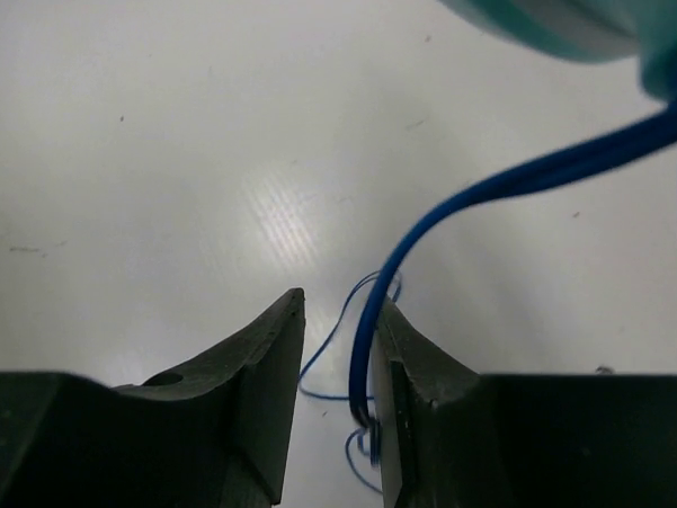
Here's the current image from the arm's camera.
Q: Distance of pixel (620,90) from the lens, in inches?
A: 14.3 inches
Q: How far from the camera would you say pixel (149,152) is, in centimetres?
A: 35.4 centimetres
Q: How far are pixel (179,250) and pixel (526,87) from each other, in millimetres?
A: 311 millimetres
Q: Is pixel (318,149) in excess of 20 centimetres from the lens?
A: Yes
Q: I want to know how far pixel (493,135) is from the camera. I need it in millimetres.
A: 351 millimetres
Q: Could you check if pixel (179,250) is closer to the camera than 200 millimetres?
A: No
